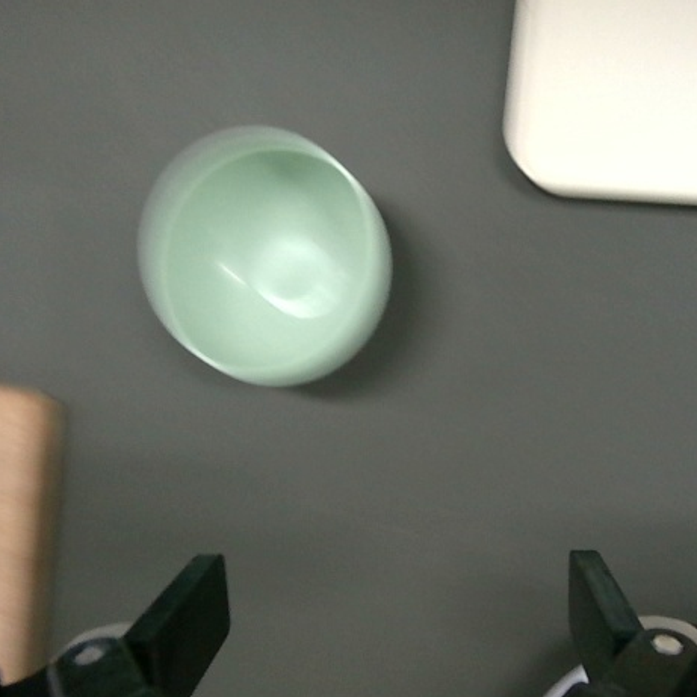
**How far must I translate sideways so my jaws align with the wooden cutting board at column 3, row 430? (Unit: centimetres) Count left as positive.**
28.4

